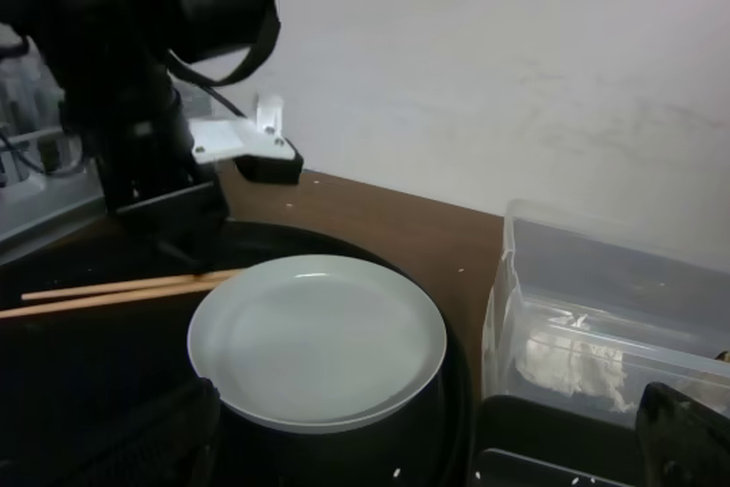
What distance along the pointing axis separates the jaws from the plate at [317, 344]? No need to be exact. 20 centimeters
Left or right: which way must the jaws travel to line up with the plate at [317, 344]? left
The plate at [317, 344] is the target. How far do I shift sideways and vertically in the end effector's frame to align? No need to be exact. 9 centimeters to the left / 14 centimeters down
